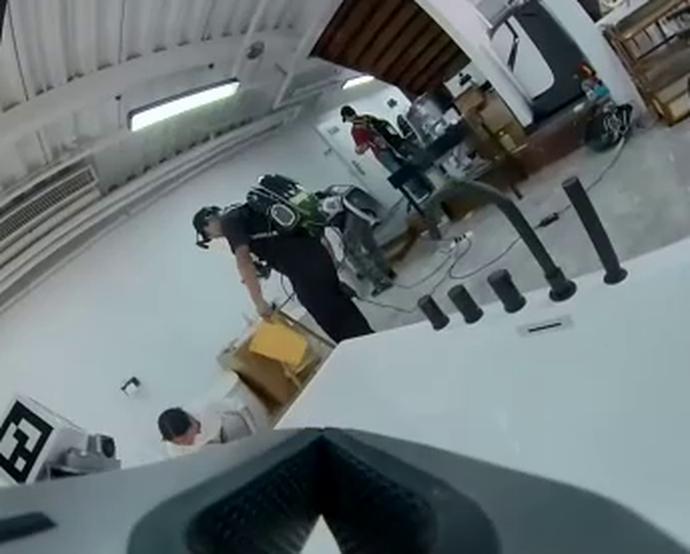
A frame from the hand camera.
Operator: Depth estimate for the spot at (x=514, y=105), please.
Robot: roughly 2.489m
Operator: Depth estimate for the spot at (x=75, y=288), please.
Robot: roughly 2.203m
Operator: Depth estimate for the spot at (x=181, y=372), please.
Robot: roughly 2.558m
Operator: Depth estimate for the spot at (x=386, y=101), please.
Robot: roughly 4.355m
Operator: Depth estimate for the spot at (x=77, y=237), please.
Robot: roughly 2.262m
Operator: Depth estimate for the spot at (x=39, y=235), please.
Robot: roughly 1.757m
